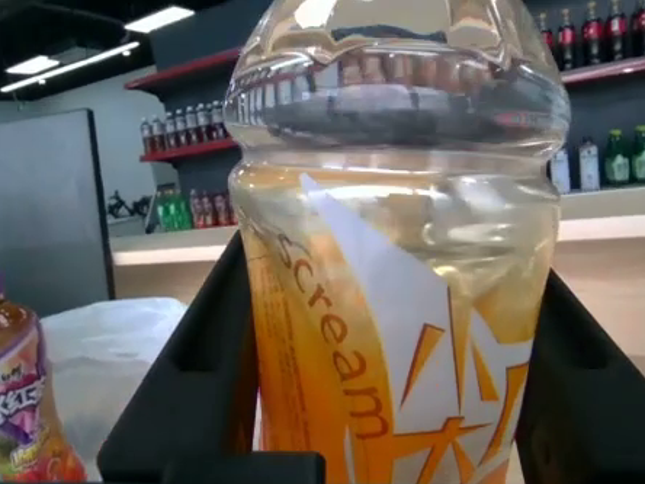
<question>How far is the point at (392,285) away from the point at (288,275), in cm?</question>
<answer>1.8cm</answer>
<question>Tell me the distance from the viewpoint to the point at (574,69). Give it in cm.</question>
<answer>153.9cm</answer>
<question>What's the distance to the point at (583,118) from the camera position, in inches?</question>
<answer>66.3in</answer>
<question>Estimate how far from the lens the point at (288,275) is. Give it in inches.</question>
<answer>3.2in</answer>
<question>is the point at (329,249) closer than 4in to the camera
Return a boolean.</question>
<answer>true</answer>
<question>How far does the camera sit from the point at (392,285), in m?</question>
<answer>0.075m</answer>
